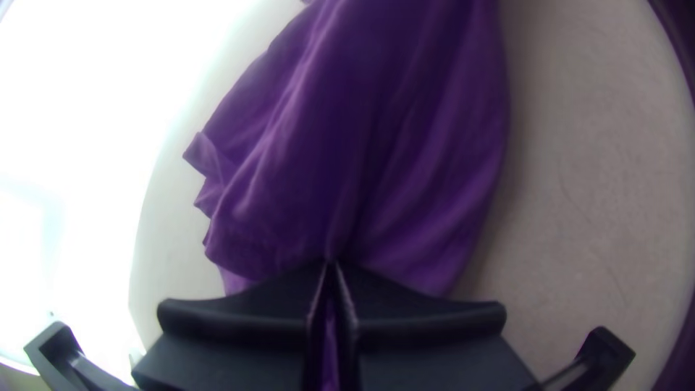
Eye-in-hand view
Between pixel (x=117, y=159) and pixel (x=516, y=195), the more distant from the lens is pixel (x=117, y=159).
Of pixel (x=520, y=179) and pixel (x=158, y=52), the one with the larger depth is pixel (x=158, y=52).
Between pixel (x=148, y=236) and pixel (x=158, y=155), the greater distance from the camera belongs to pixel (x=158, y=155).
